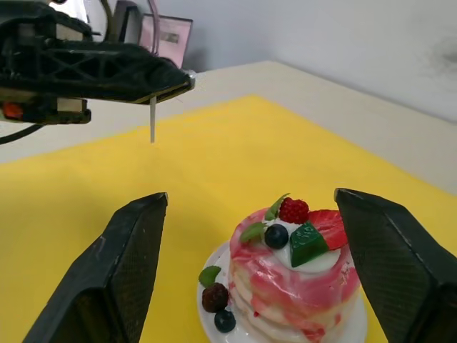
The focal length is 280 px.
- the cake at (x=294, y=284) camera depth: 15.3 centimetres
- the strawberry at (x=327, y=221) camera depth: 16.7 centimetres
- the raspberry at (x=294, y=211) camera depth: 17.3 centimetres
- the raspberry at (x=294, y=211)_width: 1.7 centimetres
